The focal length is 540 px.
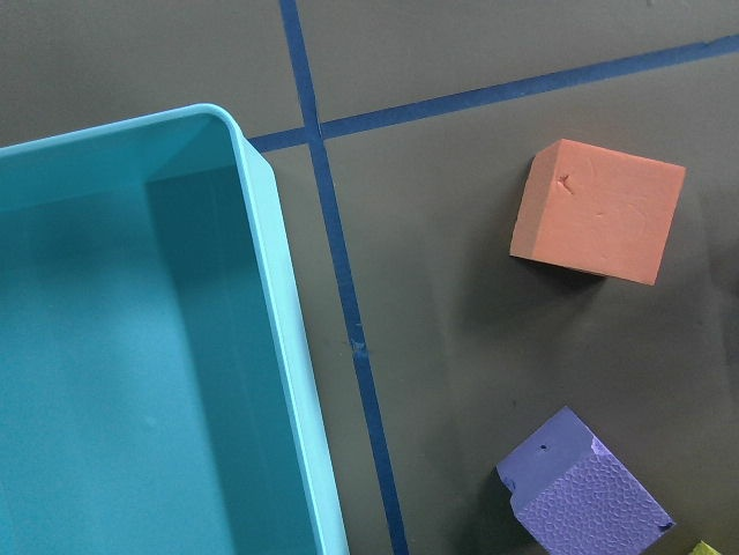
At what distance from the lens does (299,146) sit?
32.5cm

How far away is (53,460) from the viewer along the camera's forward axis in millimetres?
350

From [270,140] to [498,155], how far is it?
13.7cm

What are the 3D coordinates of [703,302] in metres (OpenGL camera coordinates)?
(0.201, -0.013, -0.323)

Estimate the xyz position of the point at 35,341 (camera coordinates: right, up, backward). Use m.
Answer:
(-0.214, -0.039, -0.342)

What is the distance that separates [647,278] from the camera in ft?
0.87

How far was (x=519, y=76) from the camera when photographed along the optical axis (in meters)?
0.32

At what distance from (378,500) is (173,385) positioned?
0.15 metres

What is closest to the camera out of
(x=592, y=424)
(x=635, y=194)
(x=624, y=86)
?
(x=635, y=194)

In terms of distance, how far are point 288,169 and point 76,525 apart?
27.2 centimetres

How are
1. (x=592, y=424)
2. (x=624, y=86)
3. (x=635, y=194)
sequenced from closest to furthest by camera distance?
(x=635, y=194), (x=624, y=86), (x=592, y=424)

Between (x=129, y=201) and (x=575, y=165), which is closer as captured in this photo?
(x=575, y=165)

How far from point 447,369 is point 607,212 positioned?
13.3 cm

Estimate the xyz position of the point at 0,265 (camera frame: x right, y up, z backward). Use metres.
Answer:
(-0.233, 0.010, -0.338)

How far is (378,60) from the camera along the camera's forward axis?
0.32 m

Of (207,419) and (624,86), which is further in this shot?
(207,419)

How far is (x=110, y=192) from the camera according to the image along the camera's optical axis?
330 millimetres

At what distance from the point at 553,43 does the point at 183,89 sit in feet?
0.73

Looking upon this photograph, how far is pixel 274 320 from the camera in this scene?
23.2 centimetres

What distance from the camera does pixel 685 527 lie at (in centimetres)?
33.8

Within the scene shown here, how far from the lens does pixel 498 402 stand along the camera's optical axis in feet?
1.10

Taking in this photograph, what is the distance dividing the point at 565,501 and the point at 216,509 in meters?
0.21

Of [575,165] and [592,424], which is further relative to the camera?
[592,424]
